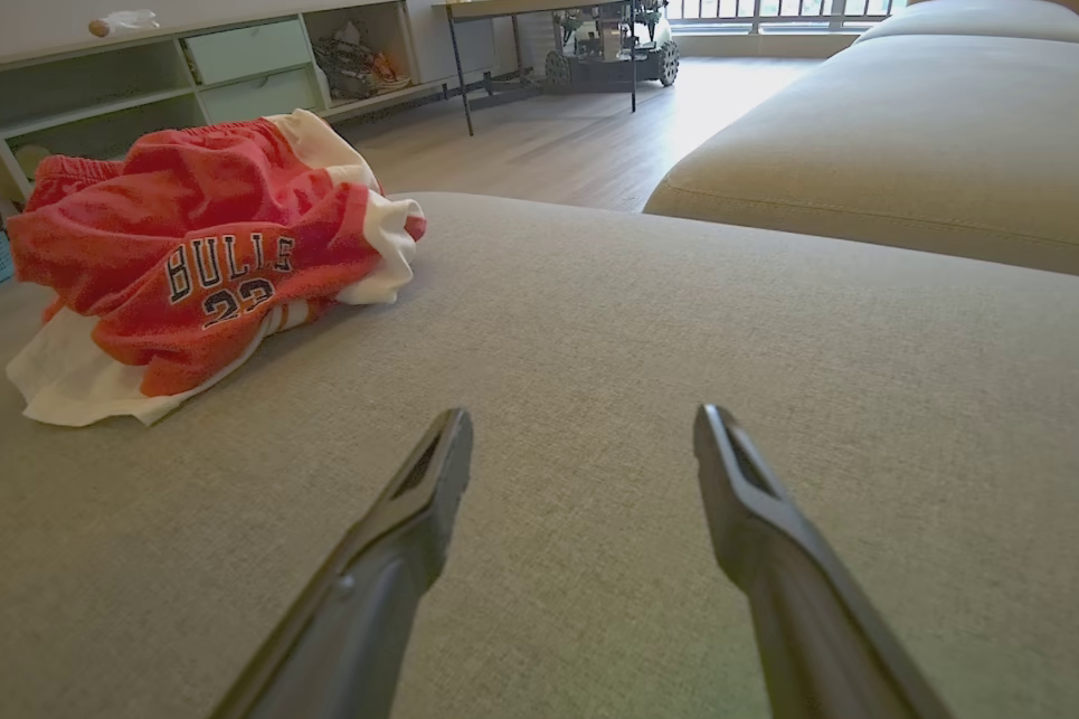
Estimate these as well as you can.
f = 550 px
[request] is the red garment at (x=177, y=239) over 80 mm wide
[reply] yes
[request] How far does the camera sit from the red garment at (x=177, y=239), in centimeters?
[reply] 26.6 cm, roughly.
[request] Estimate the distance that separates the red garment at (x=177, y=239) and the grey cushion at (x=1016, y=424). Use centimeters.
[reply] Roughly 36.7 cm.
